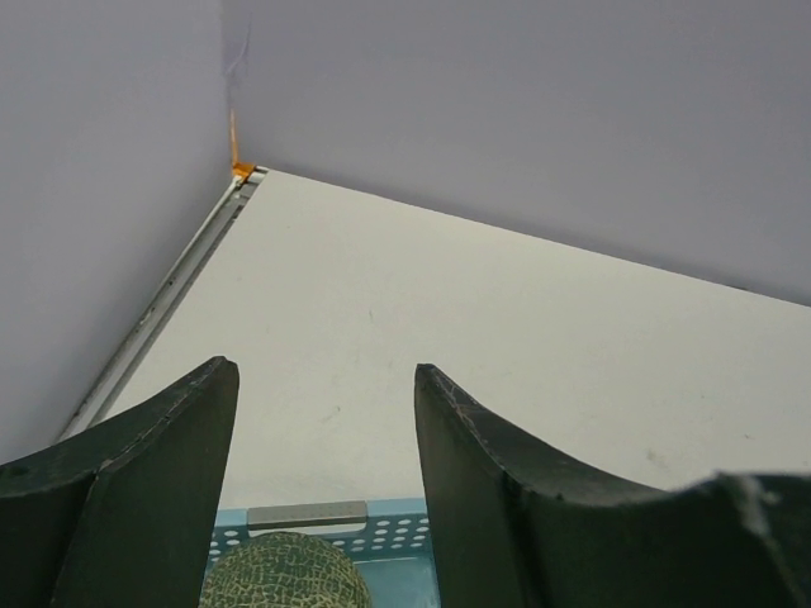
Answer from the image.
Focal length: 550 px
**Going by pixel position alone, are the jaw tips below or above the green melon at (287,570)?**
Above

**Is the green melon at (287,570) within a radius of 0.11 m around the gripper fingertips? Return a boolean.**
False

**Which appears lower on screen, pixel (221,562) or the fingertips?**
Pixel (221,562)

